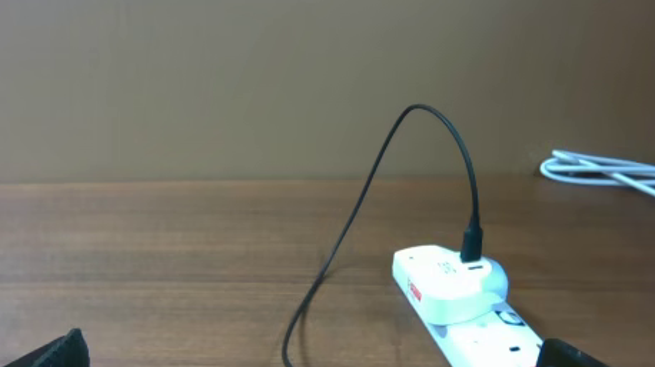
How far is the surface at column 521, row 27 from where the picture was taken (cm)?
roughly 56.2 centimetres
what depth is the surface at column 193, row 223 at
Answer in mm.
roughly 519 millimetres
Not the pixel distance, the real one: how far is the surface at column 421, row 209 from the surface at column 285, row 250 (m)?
roughly 0.177 metres
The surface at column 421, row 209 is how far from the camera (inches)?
roughly 21.6 inches
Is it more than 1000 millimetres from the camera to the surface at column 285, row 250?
no
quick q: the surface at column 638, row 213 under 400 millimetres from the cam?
no
